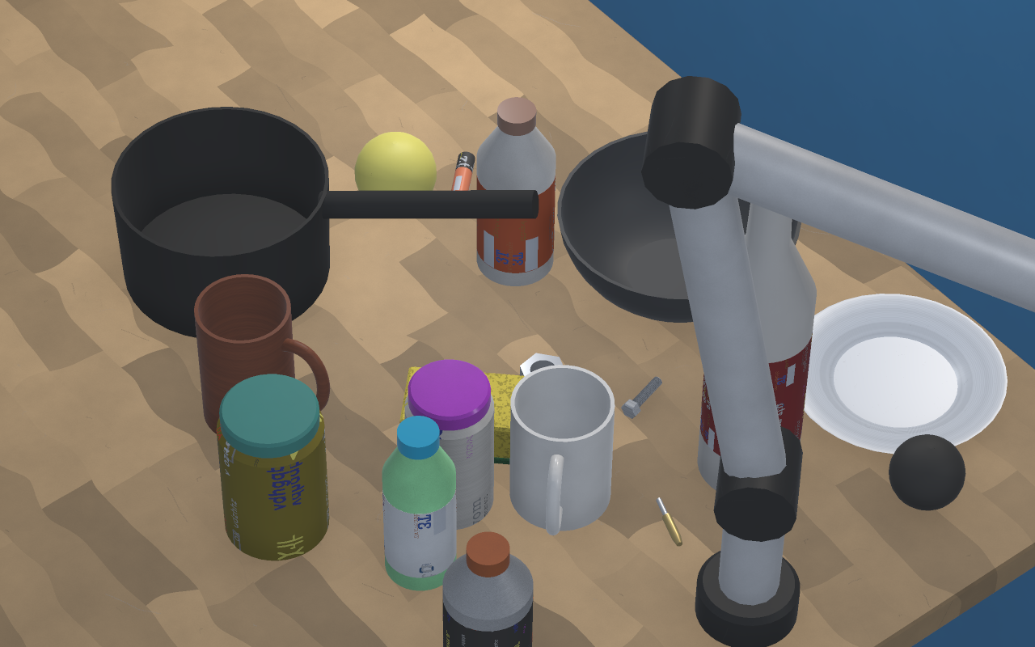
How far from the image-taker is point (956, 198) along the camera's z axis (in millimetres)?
2844

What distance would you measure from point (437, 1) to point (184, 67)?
23.3cm

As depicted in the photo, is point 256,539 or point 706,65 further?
point 706,65

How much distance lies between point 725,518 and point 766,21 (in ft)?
2.970

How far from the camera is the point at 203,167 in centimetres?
255.6

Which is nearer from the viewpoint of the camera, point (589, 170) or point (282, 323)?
point (282, 323)

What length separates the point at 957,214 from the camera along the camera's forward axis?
6.575 feet

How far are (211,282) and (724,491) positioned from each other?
0.484 meters

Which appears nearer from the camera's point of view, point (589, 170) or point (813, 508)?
point (813, 508)

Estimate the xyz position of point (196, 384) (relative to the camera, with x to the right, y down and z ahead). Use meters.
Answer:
(-0.248, 0.047, 2.439)

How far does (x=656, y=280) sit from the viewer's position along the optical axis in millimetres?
2516

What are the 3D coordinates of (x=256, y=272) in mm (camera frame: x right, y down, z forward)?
(-201, -39, 2424)

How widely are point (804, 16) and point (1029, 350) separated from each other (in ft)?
1.217

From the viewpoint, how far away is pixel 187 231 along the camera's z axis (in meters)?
2.550

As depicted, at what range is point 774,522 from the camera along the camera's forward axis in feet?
7.104

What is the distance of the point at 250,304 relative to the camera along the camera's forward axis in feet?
7.827

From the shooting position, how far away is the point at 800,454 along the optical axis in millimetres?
2190
